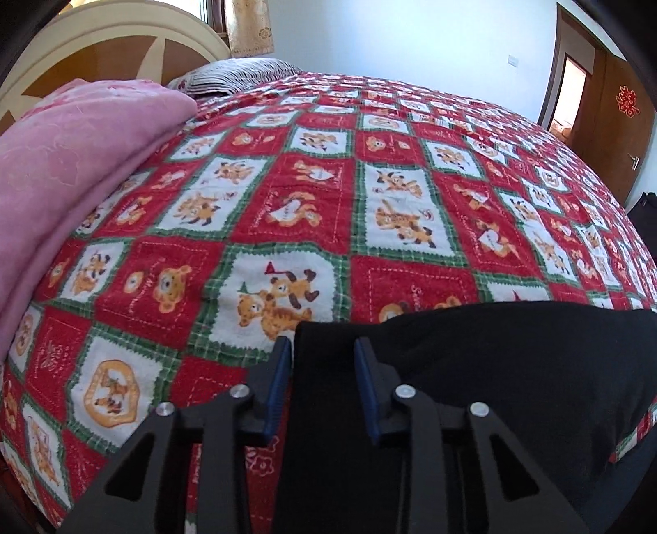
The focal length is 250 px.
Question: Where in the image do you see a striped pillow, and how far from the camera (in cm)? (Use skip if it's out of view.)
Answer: (234, 74), 60.3 cm

